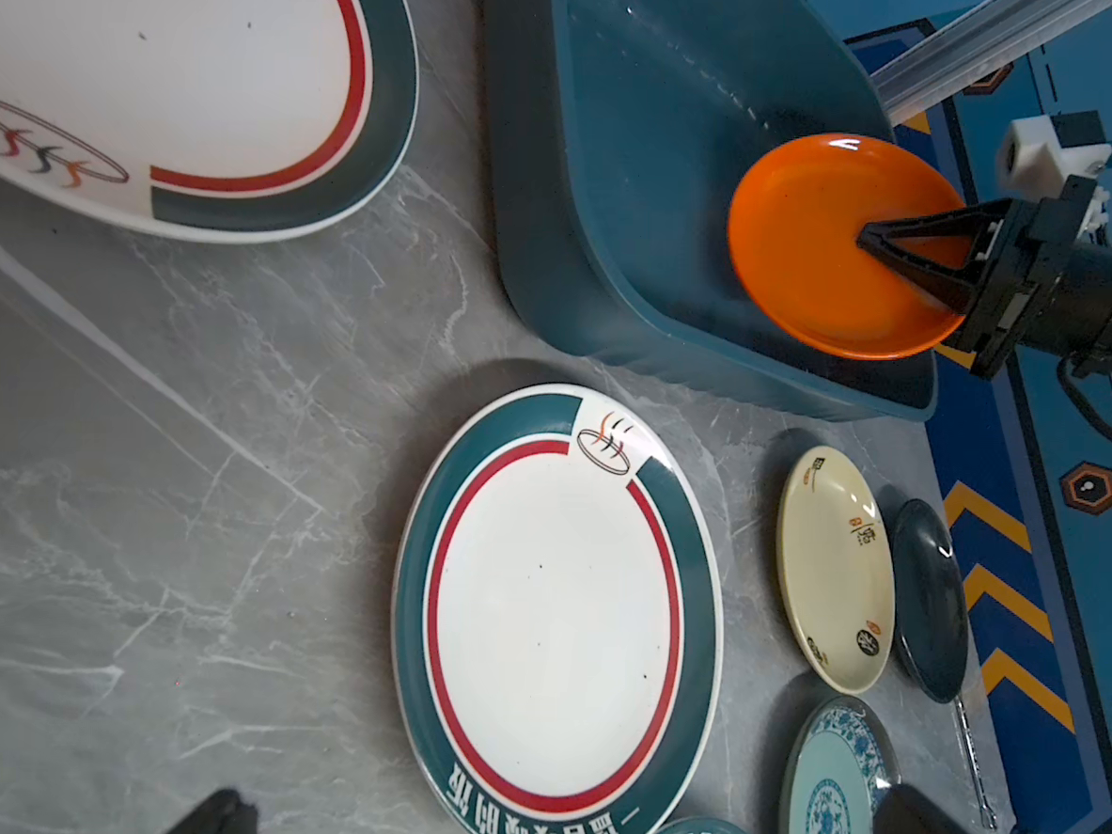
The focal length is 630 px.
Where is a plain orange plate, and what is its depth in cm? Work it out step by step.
Pixel: (835, 181)
Edge pixels: (844, 356), (847, 135)
Size in pixels = sqrt((847 - 844)**2 + (356 - 135)**2) = 221 px
Actual size ~ 13.1 cm
Distance = focal length * actual size / size in pixels = 630 * 13.1 / 221 = 37.3 cm
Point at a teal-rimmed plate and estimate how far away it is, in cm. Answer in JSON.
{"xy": [553, 577], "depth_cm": 27.6}
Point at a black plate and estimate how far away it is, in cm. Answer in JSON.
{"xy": [929, 585], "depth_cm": 53.6}
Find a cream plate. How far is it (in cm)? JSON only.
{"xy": [835, 565], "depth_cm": 45.3}
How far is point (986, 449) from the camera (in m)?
0.648
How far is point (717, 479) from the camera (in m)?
0.376
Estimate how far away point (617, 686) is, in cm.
29.2
